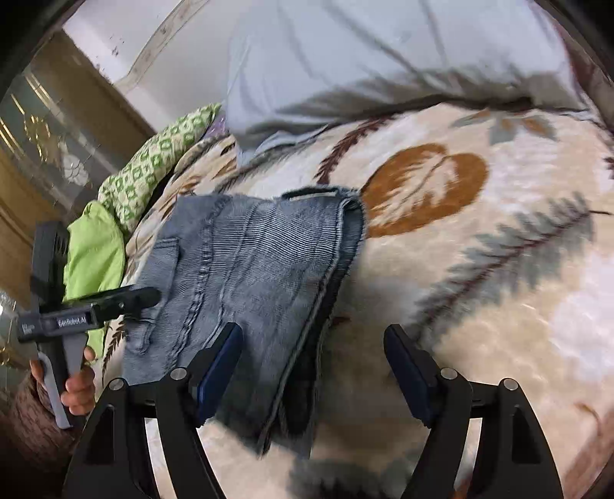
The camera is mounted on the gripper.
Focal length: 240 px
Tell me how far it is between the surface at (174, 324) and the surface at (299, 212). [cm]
12.6 cm
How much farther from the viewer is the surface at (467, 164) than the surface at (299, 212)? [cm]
3.1 cm
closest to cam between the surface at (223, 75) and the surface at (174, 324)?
the surface at (174, 324)
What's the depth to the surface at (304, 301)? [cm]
12.6 cm
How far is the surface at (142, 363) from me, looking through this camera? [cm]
14.9 cm
